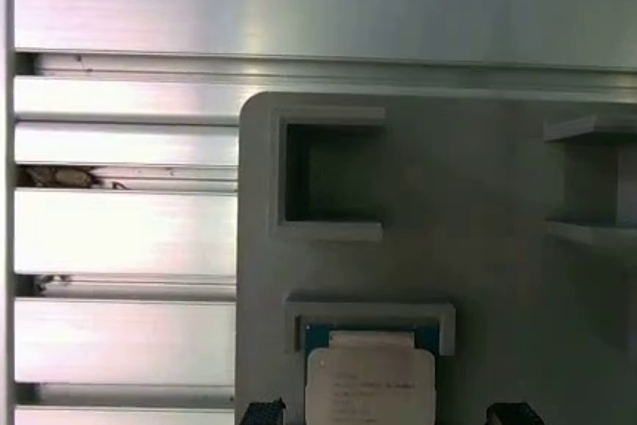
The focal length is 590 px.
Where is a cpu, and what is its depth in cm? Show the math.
Position in the image: (369, 419)
Edges: (304, 400), (435, 403)
Size in pixels = √((435 - 304)² + (403 - 400)²) = 131 px
True size ≈ 4.4 cm
Depth = focal length · true size / size in pixels = 590 · 4.4 / 131 = 19.8 cm
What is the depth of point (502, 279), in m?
0.209
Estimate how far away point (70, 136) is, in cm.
20.9
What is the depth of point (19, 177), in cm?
21.2
